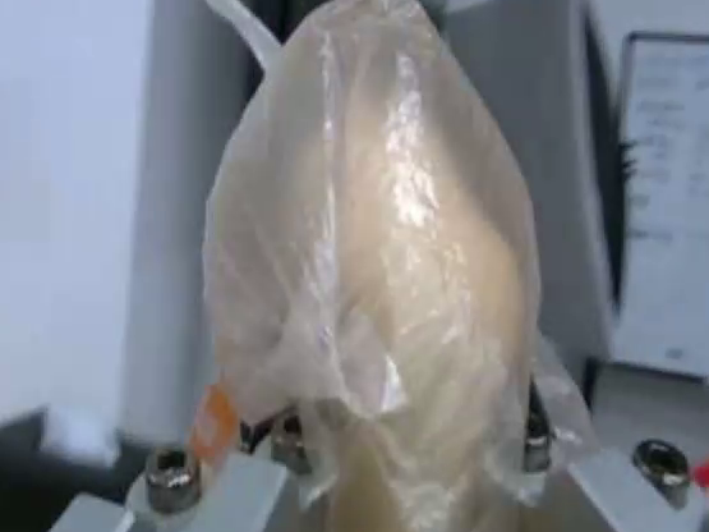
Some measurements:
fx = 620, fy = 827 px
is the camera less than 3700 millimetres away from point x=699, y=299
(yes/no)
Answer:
yes
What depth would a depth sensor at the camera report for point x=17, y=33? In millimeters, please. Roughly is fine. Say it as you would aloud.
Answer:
six hundred ninety-five millimetres
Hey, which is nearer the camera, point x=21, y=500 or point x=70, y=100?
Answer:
point x=21, y=500
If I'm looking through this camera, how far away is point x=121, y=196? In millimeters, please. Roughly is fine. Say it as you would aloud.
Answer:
six hundred seventy millimetres
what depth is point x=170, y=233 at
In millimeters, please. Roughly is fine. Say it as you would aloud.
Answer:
seven hundred twenty millimetres
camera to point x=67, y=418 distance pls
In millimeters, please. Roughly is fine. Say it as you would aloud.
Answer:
six hundred twenty-five millimetres
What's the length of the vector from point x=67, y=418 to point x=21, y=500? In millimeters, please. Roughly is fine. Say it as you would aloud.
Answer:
seventy-six millimetres
